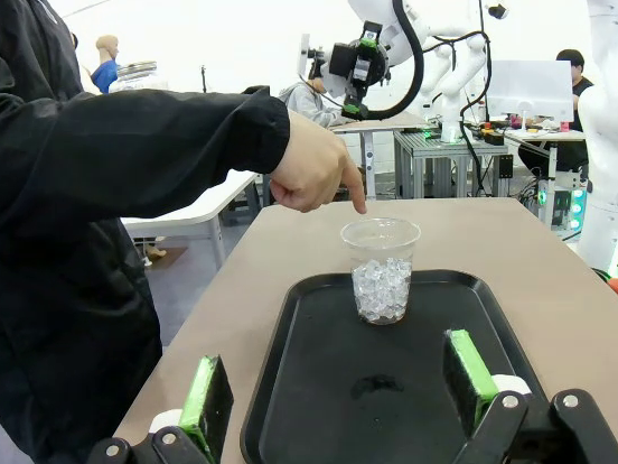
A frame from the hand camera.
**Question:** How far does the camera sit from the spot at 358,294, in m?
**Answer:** Approx. 0.459 metres

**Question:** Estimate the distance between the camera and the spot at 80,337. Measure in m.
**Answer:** Approx. 0.402 metres

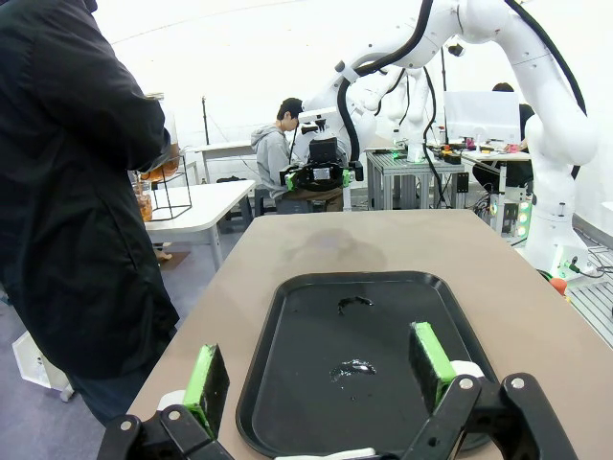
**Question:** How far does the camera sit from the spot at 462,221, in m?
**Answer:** Approx. 0.811 metres

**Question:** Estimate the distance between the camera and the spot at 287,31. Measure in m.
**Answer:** Approx. 3.441 metres

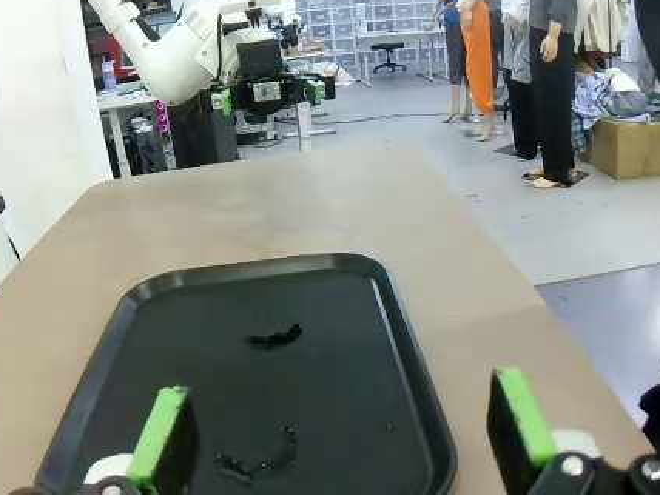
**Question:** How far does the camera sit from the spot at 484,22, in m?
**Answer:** Approx. 3.852 metres

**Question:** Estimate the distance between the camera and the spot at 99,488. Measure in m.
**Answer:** Approx. 0.094 metres

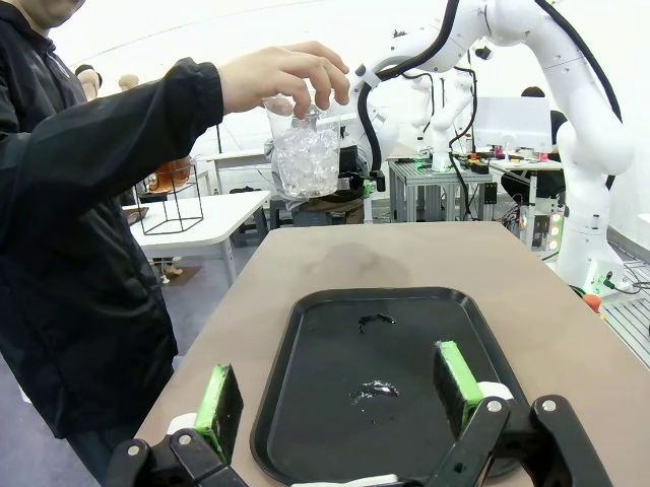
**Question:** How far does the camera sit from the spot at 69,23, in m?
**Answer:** Approx. 3.171 metres

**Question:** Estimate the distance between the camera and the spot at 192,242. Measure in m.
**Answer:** Approx. 0.880 metres

